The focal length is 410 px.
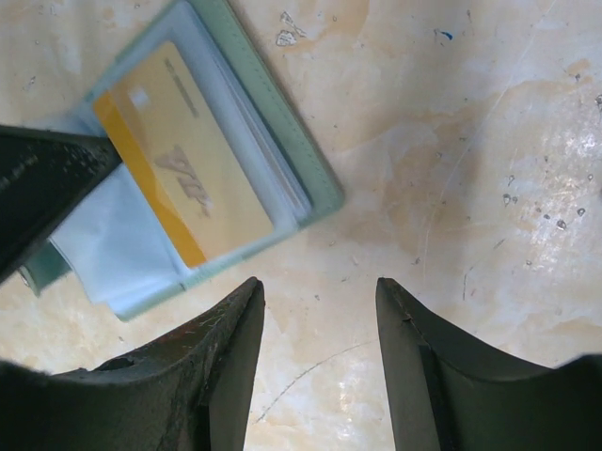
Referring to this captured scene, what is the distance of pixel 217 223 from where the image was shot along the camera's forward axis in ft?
0.604

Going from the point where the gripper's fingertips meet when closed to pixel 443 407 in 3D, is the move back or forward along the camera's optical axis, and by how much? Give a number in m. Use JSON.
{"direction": "back", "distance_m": 0.084}

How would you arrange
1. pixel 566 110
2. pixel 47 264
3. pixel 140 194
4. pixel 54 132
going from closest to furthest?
pixel 566 110
pixel 54 132
pixel 140 194
pixel 47 264

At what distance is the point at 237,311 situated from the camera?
10.9cm

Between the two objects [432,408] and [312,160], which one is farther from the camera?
[312,160]

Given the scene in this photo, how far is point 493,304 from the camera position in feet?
0.519

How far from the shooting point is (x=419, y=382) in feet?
0.265

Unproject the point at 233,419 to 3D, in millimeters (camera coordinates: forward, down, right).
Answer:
(101, 48, -16)

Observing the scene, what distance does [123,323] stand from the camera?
0.250 meters

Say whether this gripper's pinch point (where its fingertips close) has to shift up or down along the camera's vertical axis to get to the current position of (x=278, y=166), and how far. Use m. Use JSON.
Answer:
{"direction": "up", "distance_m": 0.045}

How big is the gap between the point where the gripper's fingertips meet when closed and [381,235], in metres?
0.036

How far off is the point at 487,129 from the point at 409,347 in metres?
0.088

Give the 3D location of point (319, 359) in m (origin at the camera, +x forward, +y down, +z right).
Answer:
(0.203, 0.067, 0.010)

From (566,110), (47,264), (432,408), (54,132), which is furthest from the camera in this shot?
(47,264)

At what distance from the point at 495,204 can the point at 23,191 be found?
179mm

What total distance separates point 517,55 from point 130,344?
0.825ft

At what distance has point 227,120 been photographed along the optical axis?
0.542ft

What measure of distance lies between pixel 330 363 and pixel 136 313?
0.388ft

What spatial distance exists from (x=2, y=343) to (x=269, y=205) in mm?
261

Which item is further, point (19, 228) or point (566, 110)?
point (19, 228)

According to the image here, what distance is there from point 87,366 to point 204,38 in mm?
230

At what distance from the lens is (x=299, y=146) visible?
164mm

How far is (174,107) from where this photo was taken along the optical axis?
17.3cm

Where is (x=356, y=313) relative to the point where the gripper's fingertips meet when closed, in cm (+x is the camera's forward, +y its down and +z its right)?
(3.6, 1.9, 1.8)

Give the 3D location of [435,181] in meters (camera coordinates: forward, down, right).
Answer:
(0.151, -0.017, 0.051)

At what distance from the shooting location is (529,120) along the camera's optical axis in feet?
0.431

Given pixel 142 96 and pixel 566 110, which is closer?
pixel 566 110
